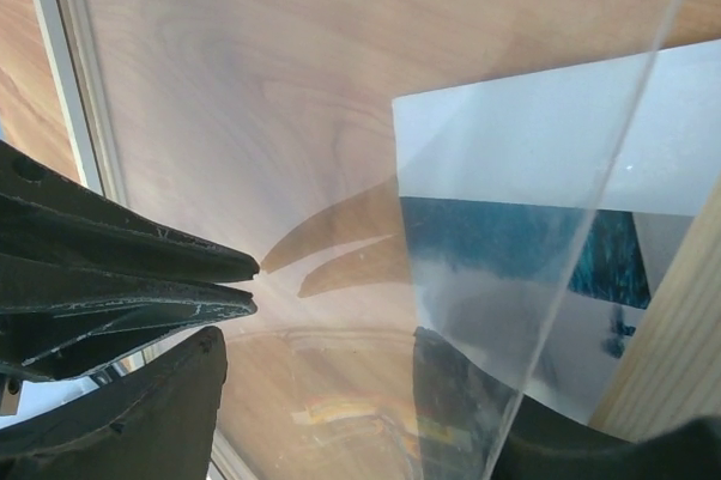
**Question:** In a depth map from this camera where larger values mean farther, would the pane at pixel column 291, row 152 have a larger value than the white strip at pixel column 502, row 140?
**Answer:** yes

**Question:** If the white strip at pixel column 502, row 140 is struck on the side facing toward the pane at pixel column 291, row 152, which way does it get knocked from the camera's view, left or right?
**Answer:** right

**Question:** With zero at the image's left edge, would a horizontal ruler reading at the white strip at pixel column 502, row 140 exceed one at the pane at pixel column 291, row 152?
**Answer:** yes

